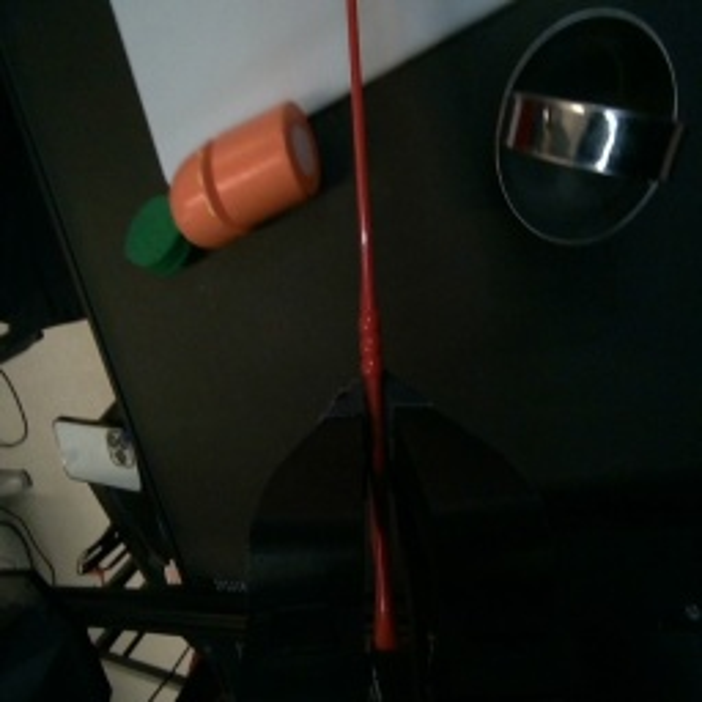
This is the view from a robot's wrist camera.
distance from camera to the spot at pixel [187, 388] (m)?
About 0.284 meters.
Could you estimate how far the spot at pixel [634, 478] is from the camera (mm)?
About 193 millimeters.
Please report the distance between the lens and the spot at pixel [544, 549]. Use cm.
About 7.1 centimeters.
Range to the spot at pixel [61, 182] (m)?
About 0.278 meters.
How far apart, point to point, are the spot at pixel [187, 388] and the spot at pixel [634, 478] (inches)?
About 10.1 inches.
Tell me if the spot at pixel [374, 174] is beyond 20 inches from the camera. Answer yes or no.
No.
